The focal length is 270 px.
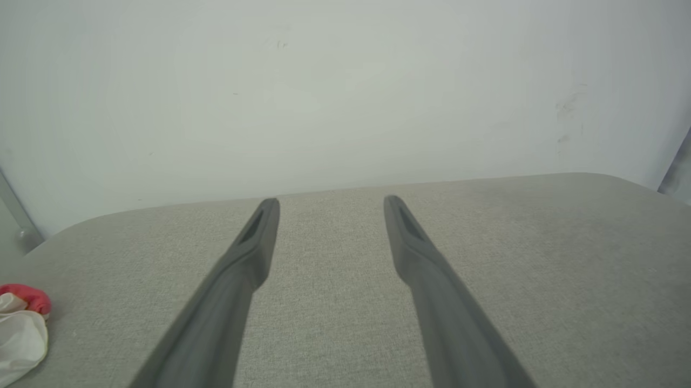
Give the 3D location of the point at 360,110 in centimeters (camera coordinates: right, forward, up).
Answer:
(3.8, 61.4, 17.5)

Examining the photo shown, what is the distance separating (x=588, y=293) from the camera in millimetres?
254

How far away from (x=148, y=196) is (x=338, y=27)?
585mm

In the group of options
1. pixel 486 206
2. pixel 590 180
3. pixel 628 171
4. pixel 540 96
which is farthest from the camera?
pixel 628 171

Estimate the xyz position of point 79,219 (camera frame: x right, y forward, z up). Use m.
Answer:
(-0.654, 0.617, -0.084)

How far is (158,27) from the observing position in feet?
1.606

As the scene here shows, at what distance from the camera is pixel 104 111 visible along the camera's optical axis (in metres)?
0.532

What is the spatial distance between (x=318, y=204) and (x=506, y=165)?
59.4 cm

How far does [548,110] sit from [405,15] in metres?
0.468

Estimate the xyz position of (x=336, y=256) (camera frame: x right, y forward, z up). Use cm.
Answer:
(-0.9, 31.0, -8.4)

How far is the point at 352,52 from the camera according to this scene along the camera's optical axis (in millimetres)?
562

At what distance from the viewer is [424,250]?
7.5cm

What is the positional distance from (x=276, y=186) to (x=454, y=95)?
0.488 meters

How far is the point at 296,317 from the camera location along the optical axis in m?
0.240

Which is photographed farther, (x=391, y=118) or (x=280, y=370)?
(x=391, y=118)

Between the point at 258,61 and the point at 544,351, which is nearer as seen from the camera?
the point at 544,351

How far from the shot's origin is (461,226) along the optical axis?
0.362m

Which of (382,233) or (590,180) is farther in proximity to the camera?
(590,180)

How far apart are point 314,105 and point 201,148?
27.4cm

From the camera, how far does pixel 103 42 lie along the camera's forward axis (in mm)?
483

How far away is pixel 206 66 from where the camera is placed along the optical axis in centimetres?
53.0

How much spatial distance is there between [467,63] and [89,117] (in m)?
0.844

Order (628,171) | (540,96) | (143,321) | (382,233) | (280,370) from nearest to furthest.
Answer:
1. (280,370)
2. (143,321)
3. (382,233)
4. (540,96)
5. (628,171)
